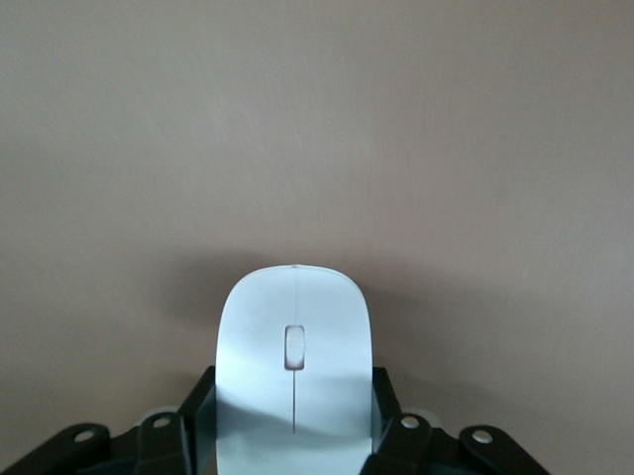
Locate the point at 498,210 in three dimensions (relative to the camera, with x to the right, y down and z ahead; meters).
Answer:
(0.084, -0.015, 0.179)

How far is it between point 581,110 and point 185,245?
19.2 cm

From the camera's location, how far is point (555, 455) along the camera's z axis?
19.2cm

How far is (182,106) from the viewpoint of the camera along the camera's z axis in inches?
6.58

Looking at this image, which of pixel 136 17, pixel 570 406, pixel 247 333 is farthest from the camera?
pixel 570 406

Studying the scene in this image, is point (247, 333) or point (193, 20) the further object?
point (193, 20)

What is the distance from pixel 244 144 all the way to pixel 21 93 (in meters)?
0.097

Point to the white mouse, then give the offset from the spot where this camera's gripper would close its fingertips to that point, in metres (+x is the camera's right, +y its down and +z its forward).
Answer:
[293,371], offset (0.001, -0.015, -0.025)

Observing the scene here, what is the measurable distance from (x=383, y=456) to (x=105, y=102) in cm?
17.3

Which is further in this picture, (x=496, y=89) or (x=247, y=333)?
(x=496, y=89)

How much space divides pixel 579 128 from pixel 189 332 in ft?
0.670

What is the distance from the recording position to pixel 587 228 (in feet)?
0.596

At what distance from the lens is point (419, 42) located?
17.0 centimetres

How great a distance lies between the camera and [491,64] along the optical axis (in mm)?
172

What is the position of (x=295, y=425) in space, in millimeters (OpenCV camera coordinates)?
(-9, 65, 136)

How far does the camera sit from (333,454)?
13.5 centimetres

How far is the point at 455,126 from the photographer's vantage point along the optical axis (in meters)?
0.174

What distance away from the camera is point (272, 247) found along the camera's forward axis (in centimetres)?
17.5
